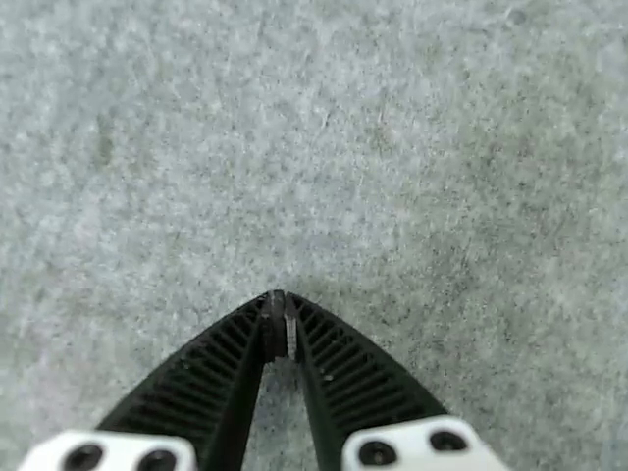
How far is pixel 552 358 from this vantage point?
0.445 ft

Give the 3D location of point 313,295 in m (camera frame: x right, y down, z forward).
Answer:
(0.003, 0.020, 0.133)

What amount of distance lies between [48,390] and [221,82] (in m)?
0.102

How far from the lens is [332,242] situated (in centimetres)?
13.5

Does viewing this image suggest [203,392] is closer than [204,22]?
Yes

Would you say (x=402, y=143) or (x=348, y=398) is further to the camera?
(x=402, y=143)

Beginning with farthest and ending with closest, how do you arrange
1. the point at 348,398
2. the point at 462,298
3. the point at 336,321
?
1. the point at 462,298
2. the point at 336,321
3. the point at 348,398

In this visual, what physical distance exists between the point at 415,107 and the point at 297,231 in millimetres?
54

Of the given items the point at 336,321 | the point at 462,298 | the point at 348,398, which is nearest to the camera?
the point at 348,398

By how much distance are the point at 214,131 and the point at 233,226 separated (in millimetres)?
29

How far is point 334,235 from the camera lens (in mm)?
135

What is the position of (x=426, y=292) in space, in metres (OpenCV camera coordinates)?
(0.038, 0.019, 0.135)

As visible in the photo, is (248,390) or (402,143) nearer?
(248,390)

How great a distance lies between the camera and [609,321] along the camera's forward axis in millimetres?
138

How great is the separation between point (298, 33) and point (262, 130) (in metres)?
0.034

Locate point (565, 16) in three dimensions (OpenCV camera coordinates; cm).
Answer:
(8.8, -7.1, 14.9)

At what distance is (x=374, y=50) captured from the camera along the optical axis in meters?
0.143

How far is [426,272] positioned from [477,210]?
0.084 feet

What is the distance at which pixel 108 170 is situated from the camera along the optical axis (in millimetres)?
133

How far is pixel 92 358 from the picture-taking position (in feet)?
0.415

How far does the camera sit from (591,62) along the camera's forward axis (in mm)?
148

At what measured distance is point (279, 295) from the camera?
12.1cm

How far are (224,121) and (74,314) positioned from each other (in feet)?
0.233
